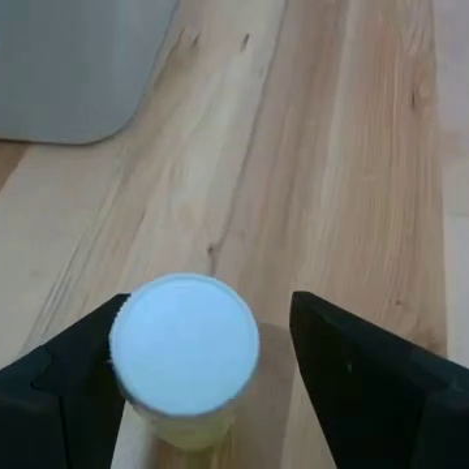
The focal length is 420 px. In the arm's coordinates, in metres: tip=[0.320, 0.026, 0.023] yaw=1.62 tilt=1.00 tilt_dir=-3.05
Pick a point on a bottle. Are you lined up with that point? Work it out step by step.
Bottle: pixel (184, 345)
Where the gripper would land if it went straight down: (216, 362)
Error right in the picture ≈ -0.007 m
Error up in the picture ≈ -0.019 m (measured parallel to the ground, though from here the point appears above the landing spot)
Picture right, in the arm's axes = (cos(yaw), sin(yaw)) = (cos(1.62), sin(1.62)) = (-0.049, 0.999)
Picture up, in the arm's axes = (-sin(yaw), cos(yaw)) = (-0.999, -0.049)
Move = error right · picture right + error up · picture up = -0.007 · (-0.049, 0.999) + (-0.019) · (-0.999, -0.049) = (0.019, -0.006) m
Goal = tip + move = (0.320, 0.026) + (0.019, -0.006) = (0.339, 0.020) m
Length of the move = √(0.019² + (-0.006)²) = 0.01992 m
Lined up (within 0.02 m)? 0.01992 < 0.02, so yes
